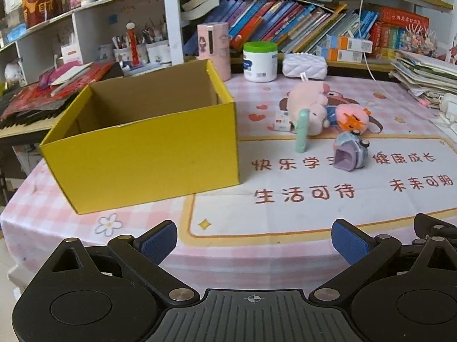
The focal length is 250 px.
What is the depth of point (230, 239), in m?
0.265
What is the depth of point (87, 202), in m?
0.271
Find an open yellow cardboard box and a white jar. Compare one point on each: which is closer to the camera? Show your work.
Open yellow cardboard box: pixel (145, 153), depth ≈ 25.9 cm
White jar: pixel (260, 62), depth ≈ 61.0 cm
Compare the depths: 25.9 < 61.0
Closer: open yellow cardboard box
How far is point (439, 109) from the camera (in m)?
0.562
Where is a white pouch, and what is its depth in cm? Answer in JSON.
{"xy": [304, 67], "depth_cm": 64.1}
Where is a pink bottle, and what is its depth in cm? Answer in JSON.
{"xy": [215, 50], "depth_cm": 59.8}
